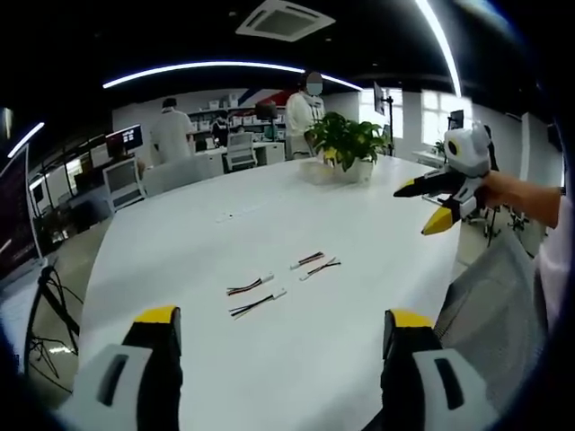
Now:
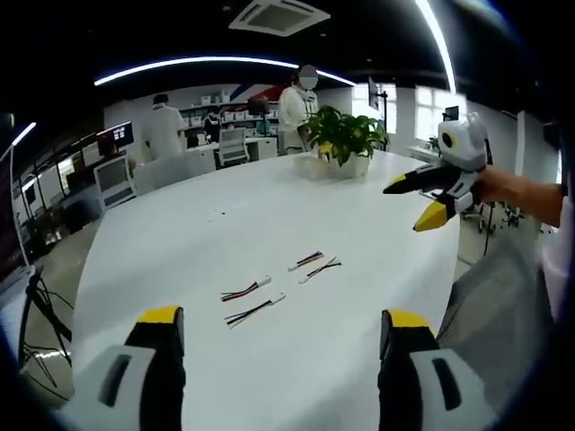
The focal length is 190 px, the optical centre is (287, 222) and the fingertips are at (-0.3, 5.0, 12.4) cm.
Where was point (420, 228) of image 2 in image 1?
[427, 232]
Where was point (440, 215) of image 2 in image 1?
[446, 220]
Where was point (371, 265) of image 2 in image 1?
[371, 265]
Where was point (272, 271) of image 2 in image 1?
[275, 269]
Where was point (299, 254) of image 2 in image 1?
[301, 254]
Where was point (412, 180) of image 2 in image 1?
[420, 185]
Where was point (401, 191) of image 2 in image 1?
[408, 195]
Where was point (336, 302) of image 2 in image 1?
[335, 298]
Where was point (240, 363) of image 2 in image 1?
[241, 351]
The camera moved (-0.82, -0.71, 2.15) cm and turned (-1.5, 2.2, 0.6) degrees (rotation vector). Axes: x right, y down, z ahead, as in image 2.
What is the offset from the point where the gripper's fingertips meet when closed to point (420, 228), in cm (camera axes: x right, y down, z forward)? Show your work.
Match in image 1: (427, 232)
Lens distortion: too large to triangulate
Depth ≈ 21.7 cm
Right of the camera ≈ 18.5 cm
Down from the camera ≈ 0.9 cm
From the fingertips = (right, down, depth) − fingertips = (18.5, 0.9, 21.7) − (-0.3, 5.0, 12.4) = (18.8, -4.1, 9.3) cm
Between the fingers? no
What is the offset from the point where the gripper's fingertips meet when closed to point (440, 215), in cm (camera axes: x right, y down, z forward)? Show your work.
Match in image 1: (446, 220)
Lens distortion: too large to triangulate
Depth ≈ 20.1 cm
Right of the camera ≈ 21.5 cm
Down from the camera ≈ -0.9 cm
From the fingertips = (right, down, depth) − fingertips = (21.5, -0.9, 20.1) − (-0.3, 5.0, 12.4) = (21.8, -5.9, 7.7) cm
Between the fingers? no
